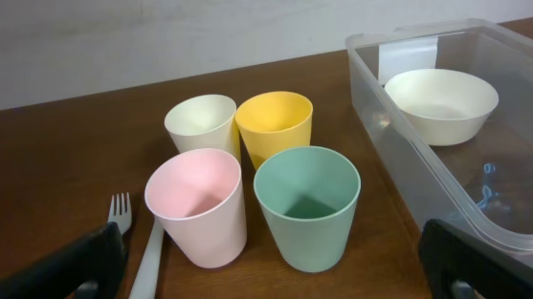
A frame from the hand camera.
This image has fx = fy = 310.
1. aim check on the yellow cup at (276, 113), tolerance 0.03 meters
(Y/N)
N
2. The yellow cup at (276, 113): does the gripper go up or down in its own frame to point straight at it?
down
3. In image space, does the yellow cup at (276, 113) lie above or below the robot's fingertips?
above
